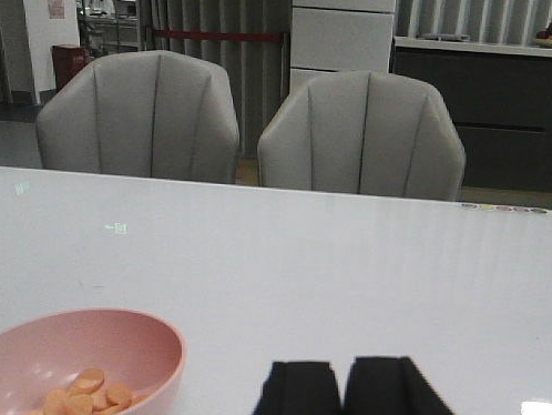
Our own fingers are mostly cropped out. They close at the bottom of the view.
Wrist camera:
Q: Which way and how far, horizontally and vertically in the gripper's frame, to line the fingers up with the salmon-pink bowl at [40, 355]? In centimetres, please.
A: Left: 20 centimetres and down: 13 centimetres
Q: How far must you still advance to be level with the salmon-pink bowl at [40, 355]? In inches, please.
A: Around 9 inches
